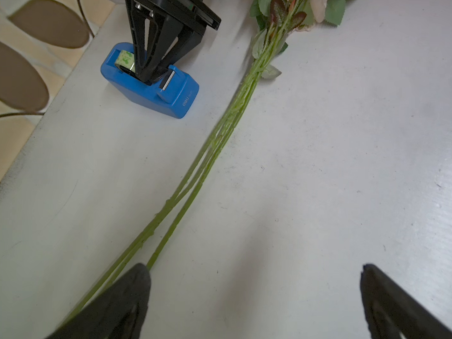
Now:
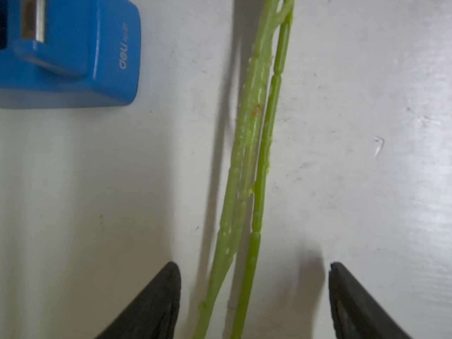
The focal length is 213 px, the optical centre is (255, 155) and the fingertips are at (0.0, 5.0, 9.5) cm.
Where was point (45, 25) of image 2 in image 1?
[166, 85]
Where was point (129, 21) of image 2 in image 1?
[194, 90]
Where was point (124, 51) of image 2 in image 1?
[186, 100]
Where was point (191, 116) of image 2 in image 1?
[200, 132]
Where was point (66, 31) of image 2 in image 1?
[171, 88]
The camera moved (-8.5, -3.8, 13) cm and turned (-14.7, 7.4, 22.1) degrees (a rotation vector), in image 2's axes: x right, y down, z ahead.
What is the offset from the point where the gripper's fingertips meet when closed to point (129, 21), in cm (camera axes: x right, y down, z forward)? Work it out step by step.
Match in image 1: (194, 90)
Lens distortion: small
With the camera's turn undone = (194, 90) rotated by (14.7, -7.4, -22.1) degrees = (119, 59)
Parallax in y = 59 - 21 = 38 px
Pixels from centre = 59 - 155 = -96 px
Depth = (focal length · move down - pixels from centre · move ahead) / parallax = (213 · (-3.8) - (-96) · 13) / 38 = (-809.4 - (-1248)) / 38 = 438.6 / 38 = 11.5 cm
Right of the camera ≈ -6.7 cm
Down from the camera ≈ -6.8 cm
Offset = (right, down, depth) - fingertips = (-6.7, -6.8, 11.5) - (0.0, 5.0, 9.5) = (-6.7, -11.8, 2.0) cm
Would the fingertips close on that exact spot? no
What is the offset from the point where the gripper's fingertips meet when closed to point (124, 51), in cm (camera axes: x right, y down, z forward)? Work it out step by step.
Match in image 1: (186, 100)
Lens distortion: small
With the camera's turn undone = (186, 100) rotated by (14.7, -7.4, -22.1) degrees = (117, 74)
Parallax in y = 74 - 51 = 23 px
Pixels from centre = 74 - 155 = -81 px
Depth = (focal length · move down - pixels from centre · move ahead) / parallax = (213 · (-3.8) - (-81) · 13) / 23 = (-809.4 - (-1053)) / 23 = 243.6 / 23 = 10.6 cm
Right of the camera ≈ -6.6 cm
Down from the camera ≈ -4.8 cm
Offset = (right, down, depth) - fingertips = (-6.6, -4.8, 10.6) - (0.0, 5.0, 9.5) = (-6.6, -9.8, 1.1) cm
Would the fingertips close on that exact spot? no
